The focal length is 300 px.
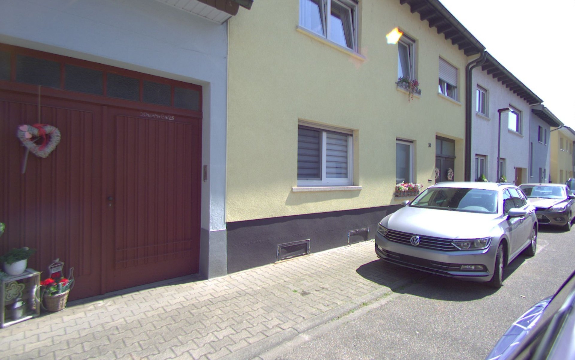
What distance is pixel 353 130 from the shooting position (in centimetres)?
692

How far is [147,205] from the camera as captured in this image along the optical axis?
13.4ft

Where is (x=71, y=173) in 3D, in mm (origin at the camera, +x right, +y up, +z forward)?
(-2544, 39, 3563)

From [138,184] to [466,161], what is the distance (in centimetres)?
1141

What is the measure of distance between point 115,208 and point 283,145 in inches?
110

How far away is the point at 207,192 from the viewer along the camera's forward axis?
4.51m

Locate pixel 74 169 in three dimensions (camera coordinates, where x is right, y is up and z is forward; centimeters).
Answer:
(-251, 8, 357)

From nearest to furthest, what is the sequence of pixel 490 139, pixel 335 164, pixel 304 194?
pixel 304 194, pixel 335 164, pixel 490 139

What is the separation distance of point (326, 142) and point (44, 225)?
4840 mm

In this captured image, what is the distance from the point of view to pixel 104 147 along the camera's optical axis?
376 cm

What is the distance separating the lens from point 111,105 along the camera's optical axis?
3804 mm

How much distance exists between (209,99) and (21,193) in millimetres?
2495

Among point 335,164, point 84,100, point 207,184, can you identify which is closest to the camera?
point 84,100

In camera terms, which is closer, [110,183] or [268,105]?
[110,183]

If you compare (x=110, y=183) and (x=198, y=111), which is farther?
(x=198, y=111)

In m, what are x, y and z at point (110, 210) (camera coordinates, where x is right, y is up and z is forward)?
(-2.21, -0.42, 3.81)

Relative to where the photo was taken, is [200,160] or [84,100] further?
[200,160]

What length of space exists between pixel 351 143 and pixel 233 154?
338 cm

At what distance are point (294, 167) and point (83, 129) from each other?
328 centimetres

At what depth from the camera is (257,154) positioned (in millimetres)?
4984

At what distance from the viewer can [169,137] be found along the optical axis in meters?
4.29

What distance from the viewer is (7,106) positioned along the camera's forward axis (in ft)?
10.4

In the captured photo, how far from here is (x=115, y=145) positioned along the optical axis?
386 cm
